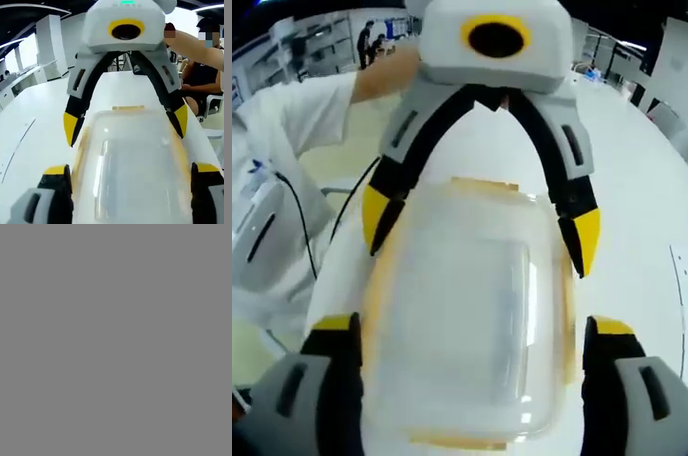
Of pixel column 74, row 136 and pixel column 102, row 142, the more distant from the viewpoint is pixel column 102, row 142.
From where the picture was taken, pixel column 46, row 113 is about 39.5 cm away.
The image puts pixel column 44, row 53 at a depth of 310.2 cm.
From where the picture was taken, pixel column 58, row 101 is about 45.8 cm away.
Of pixel column 79, row 71 and pixel column 34, row 132, the one sitting further away is pixel column 34, row 132.
The straight-line distance between pixel column 58, row 101 and pixel column 44, row 53 is 406.6 cm.
